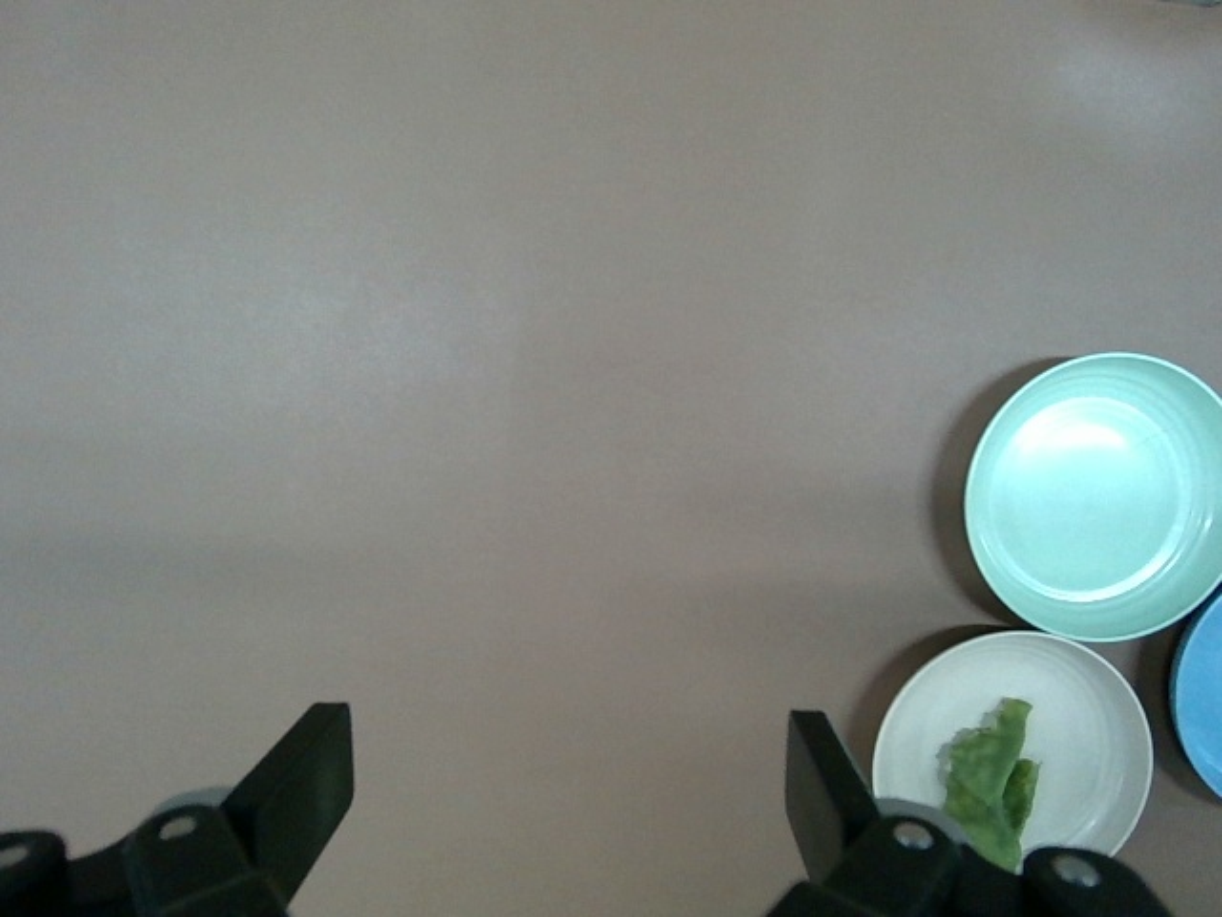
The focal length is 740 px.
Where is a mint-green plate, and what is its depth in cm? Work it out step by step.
Pixel: (1093, 501)
Endpoints: (1093, 356), (1093, 639)
Apparent size = 639 - 356 = 283 px
True size ≈ 19.4 cm
Distance from the camera = focal length × true size / apparent size = 740 × 19.4 / 283 = 50.7 cm
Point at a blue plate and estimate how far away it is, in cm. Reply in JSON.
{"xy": [1194, 707], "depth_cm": 52.2}
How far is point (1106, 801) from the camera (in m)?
0.53
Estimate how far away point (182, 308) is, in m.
0.50
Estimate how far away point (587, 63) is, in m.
0.49
